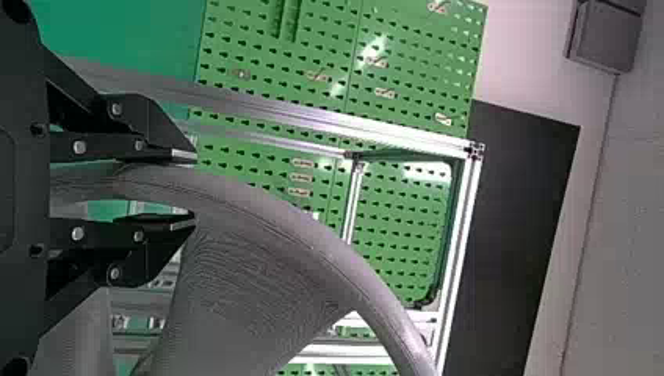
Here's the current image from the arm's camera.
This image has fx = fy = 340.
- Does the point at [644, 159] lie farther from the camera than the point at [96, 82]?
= Yes
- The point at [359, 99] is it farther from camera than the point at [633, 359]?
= No
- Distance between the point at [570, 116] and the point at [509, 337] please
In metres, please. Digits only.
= 1.08
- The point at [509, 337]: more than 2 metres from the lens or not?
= No
